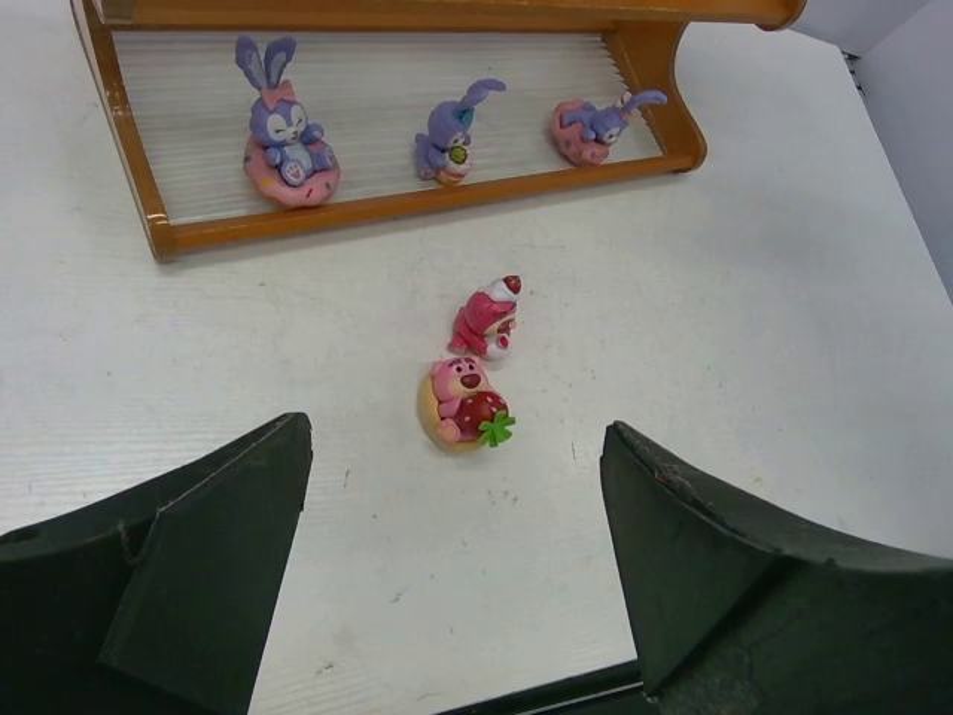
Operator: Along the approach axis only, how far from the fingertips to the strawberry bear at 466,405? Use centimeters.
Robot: About 12.5 cm
